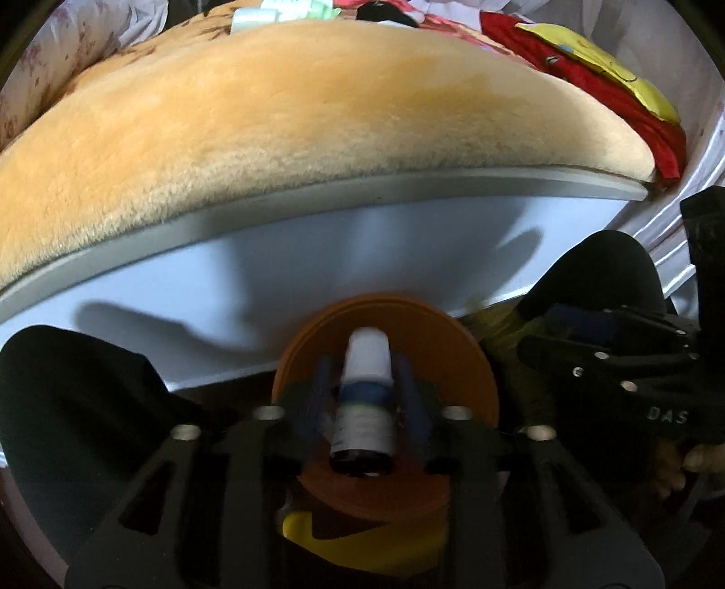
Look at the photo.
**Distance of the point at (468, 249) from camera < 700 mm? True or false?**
True.

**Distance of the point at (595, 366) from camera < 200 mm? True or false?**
True.

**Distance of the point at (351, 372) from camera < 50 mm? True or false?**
False.

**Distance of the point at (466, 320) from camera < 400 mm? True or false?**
False.

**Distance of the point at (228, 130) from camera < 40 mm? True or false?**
False.

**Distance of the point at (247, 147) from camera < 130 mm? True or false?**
True.

